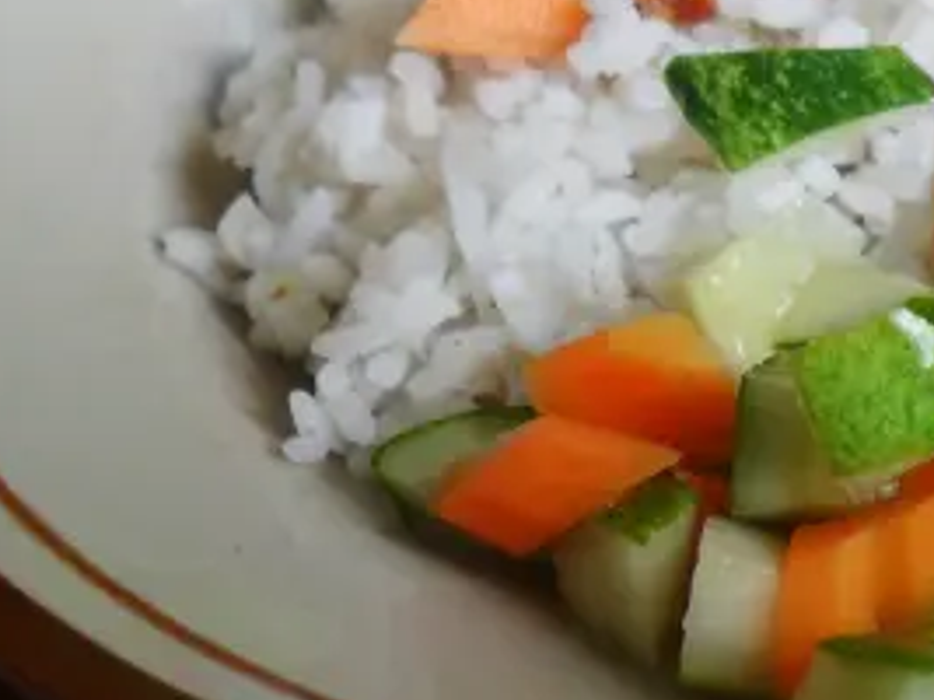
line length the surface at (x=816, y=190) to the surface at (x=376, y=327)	5 centimeters
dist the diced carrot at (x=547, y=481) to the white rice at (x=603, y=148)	6 centimeters
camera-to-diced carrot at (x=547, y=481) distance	32 centimeters
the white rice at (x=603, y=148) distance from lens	37 centimeters
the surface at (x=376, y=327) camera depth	35 centimeters
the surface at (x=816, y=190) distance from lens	36 centimeters
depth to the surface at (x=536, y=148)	37 centimeters
